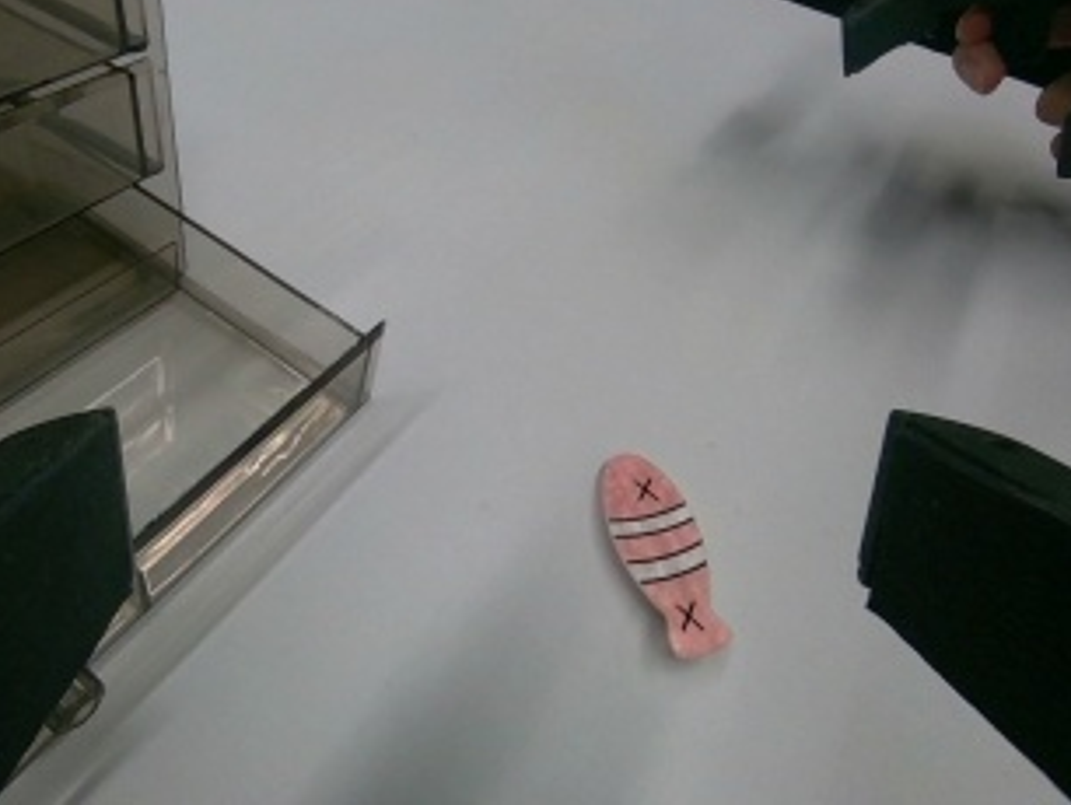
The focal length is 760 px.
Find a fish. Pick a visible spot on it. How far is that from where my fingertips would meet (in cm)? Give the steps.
Where the fingertips would meet: pixel (491, 436), depth: about 11.4 cm
Fish: pixel (659, 551), depth: about 18.4 cm
Ahead = object depth - fingertip depth = 18.4 - 11.4 = 7.0 cm
Right of the fingertips: about 4.7 cm
Down from the fingertips: about 3.3 cm
Straight-line distance = sqrt(ahead^2 + right^2 + down^2) = sqrt(7.0^2 + 4.7^2 + 3.3^2) = 9.1 cm
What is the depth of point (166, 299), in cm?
22.0
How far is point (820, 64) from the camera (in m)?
0.42
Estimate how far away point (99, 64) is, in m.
0.17
